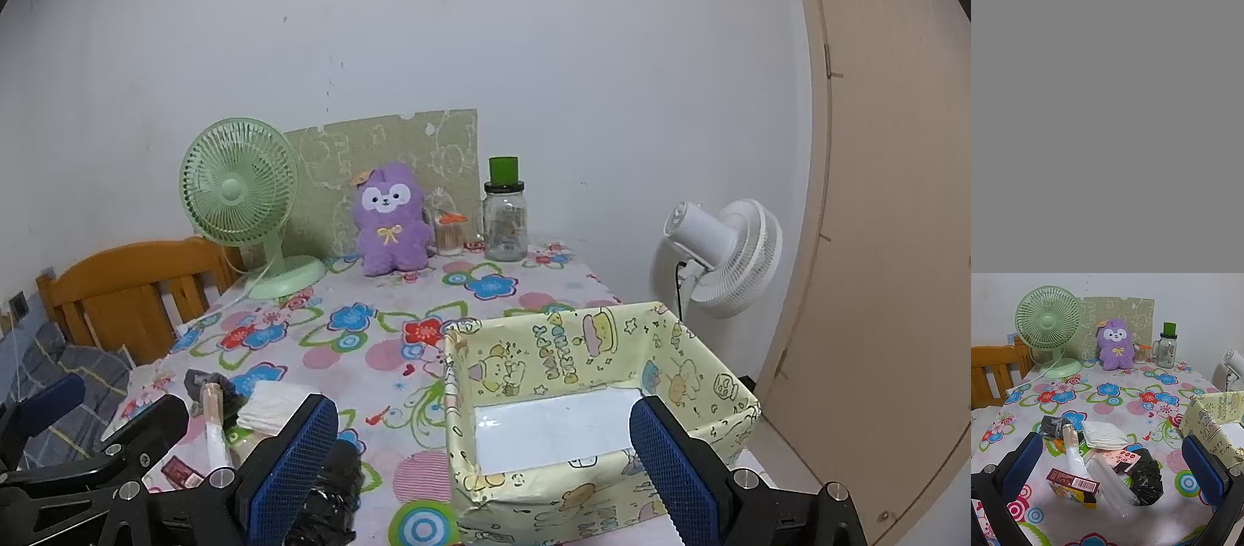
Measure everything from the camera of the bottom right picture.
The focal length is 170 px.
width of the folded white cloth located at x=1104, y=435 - 8cm.
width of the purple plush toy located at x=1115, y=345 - 13cm.
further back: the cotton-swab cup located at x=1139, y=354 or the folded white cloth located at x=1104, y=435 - The cotton-swab cup.
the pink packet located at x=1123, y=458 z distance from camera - 25cm.
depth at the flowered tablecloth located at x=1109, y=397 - 47cm.
